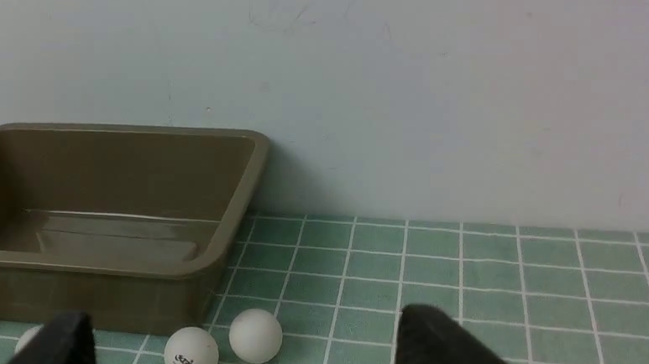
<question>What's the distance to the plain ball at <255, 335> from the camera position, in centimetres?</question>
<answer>56.1 cm.</answer>
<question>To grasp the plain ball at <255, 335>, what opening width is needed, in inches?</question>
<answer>1.6 in.</answer>
